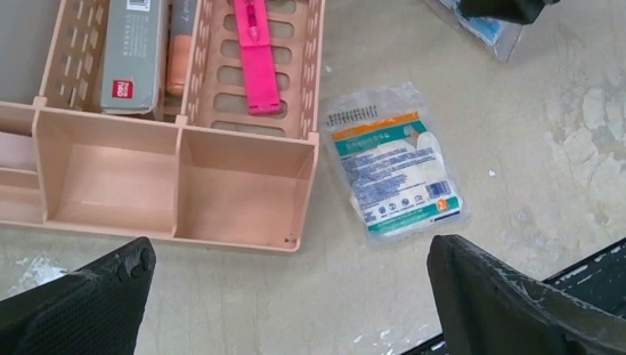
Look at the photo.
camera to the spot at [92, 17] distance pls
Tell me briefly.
About 344 mm.

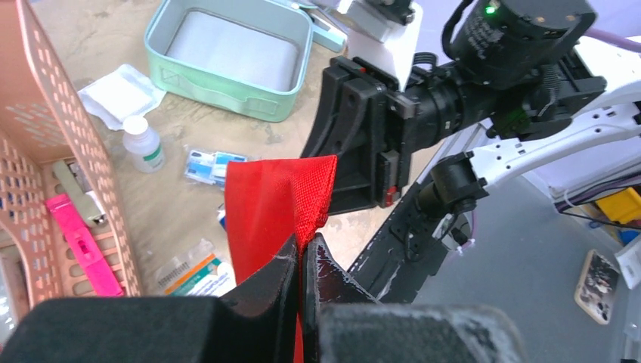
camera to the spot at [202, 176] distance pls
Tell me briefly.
About 500 mm.

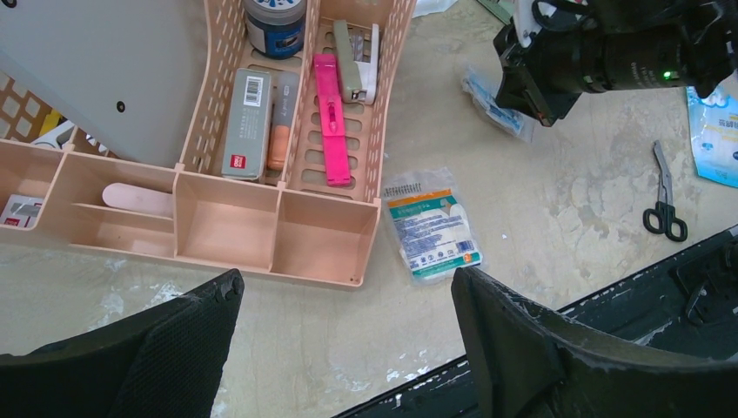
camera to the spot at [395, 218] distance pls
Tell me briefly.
About 403 mm.

